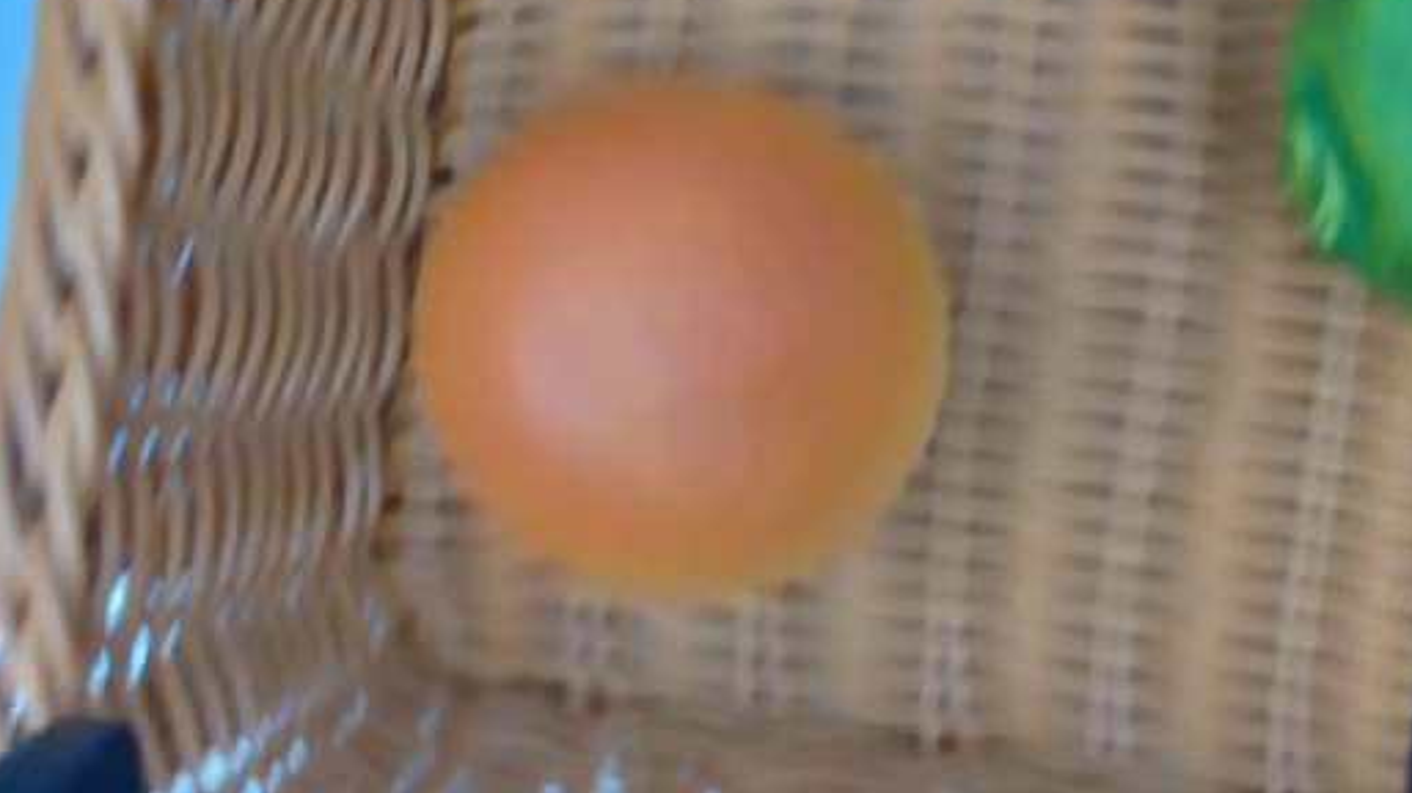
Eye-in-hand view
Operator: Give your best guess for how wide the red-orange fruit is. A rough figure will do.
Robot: 0.06 m.
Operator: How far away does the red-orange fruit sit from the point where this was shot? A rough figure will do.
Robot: 0.18 m.
